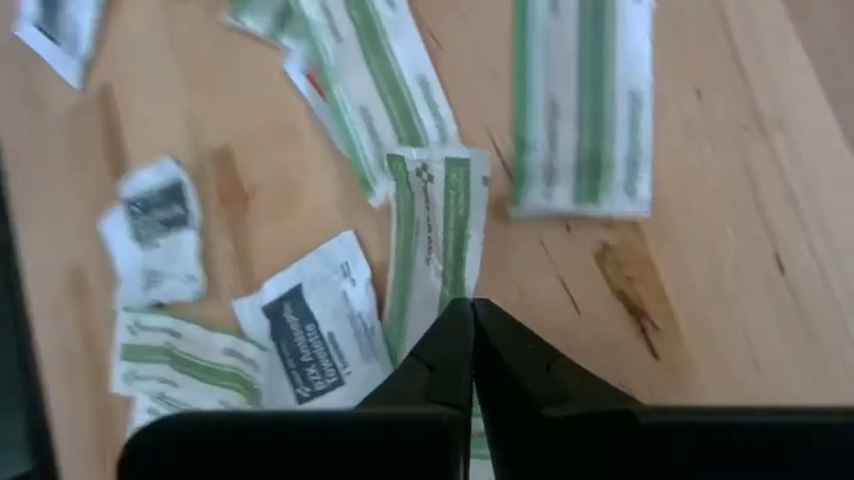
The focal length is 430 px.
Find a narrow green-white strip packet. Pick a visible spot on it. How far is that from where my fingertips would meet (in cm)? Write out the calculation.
Where the fingertips would meet: at (477, 313), depth ≈ 10.9 cm
Narrow green-white strip packet: at (585, 95), depth ≈ 11.2 cm
Forward = object depth - fingertip depth = 11.2 - 10.9 = 0.3 cm
Right of the fingertips ≈ 2.9 cm
Down from the fingertips ≈ -5.6 cm
Total distance = √(forward² + right² + down²) = √(0.3² + 2.9² + (-5.6)²) = 6.3 cm
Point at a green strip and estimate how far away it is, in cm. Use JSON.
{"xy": [458, 166], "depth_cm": 12.4}
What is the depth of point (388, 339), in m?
0.133
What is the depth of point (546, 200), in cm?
11.5
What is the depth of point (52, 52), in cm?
20.2
